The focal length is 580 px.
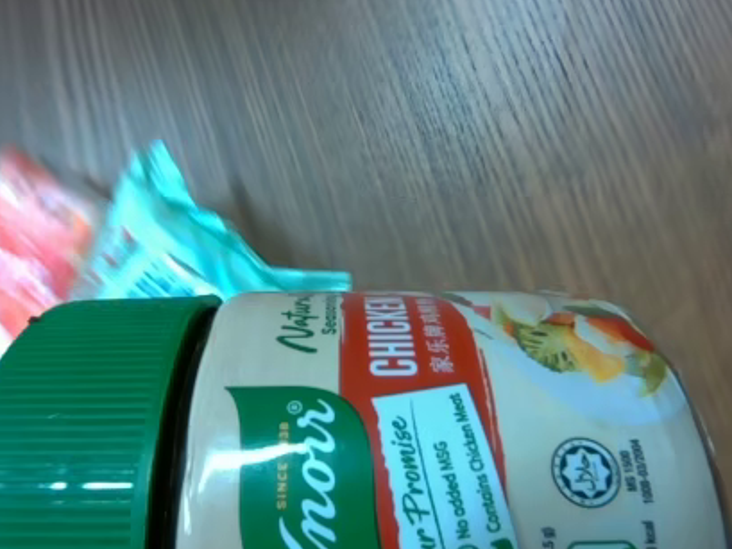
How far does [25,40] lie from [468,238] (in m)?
0.20

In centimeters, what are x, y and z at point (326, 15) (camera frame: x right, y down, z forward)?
(-1.3, -8.8, 19.8)

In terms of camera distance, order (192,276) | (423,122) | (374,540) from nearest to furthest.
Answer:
1. (374,540)
2. (192,276)
3. (423,122)

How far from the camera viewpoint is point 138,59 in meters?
0.22

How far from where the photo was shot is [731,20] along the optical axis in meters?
0.17

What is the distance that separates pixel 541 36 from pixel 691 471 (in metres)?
0.15

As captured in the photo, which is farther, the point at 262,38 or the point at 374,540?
the point at 262,38

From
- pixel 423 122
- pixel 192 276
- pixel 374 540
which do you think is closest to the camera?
pixel 374 540

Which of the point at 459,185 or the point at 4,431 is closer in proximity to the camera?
the point at 4,431

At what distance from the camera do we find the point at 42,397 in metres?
0.06

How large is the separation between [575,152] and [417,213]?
4.9 centimetres

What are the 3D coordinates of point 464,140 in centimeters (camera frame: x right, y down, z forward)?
(3.0, -4.1, 18.1)

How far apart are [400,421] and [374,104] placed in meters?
0.15

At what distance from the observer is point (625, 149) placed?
6.64 inches

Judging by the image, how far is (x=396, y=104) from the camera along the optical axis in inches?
7.40

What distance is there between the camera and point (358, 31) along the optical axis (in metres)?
0.19

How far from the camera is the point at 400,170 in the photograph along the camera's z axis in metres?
0.18

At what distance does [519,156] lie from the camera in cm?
17.6

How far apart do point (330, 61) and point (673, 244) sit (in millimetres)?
121

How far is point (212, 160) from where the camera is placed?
203 mm

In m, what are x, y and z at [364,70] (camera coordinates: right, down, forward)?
(-0.001, -0.067, 0.192)

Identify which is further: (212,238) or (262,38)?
(262,38)

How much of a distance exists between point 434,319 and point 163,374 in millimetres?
33
